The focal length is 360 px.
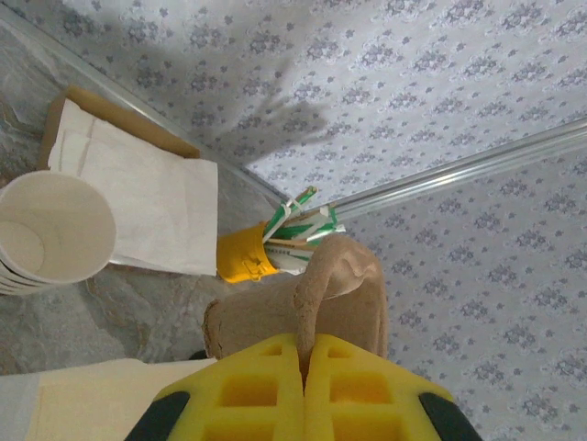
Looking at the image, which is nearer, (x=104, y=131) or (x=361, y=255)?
(x=361, y=255)

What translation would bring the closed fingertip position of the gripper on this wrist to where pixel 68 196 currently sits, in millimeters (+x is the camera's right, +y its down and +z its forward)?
(-196, -56, 209)

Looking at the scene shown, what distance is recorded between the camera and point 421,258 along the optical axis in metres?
0.81

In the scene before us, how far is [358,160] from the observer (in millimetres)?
799

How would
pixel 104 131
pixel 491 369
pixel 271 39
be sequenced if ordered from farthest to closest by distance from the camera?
pixel 491 369
pixel 271 39
pixel 104 131

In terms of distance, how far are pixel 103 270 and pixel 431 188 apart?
0.70 meters

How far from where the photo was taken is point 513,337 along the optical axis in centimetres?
65.2

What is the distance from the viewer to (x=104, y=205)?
0.31 meters

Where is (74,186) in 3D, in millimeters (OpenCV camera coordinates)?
(-185, -28, 296)

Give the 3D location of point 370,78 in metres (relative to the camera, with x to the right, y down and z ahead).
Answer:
(0.120, -0.237, 0.599)

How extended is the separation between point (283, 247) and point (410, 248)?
1.182ft

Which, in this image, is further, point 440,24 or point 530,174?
point 530,174

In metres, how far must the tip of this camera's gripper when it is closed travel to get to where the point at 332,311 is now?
0.04

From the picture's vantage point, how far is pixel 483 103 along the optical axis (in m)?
0.65

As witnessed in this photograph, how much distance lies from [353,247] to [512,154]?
78.1cm

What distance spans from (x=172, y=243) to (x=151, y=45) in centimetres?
29.8

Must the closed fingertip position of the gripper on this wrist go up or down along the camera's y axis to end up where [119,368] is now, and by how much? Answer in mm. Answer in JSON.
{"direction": "down", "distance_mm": 44}

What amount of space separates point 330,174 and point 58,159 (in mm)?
553

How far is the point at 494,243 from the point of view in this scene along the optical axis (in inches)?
28.69

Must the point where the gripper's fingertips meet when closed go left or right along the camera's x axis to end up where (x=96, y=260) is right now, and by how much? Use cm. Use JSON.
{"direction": "left", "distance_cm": 16.8}

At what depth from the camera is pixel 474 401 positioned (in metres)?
0.65

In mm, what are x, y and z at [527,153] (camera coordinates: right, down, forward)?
(475, -139, 737)

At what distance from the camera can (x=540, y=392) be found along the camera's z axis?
23.66 inches

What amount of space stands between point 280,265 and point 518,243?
47.8cm

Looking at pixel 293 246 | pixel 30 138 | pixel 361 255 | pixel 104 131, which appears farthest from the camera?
pixel 293 246

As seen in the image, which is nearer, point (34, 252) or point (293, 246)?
point (34, 252)

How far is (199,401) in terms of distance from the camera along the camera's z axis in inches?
2.40
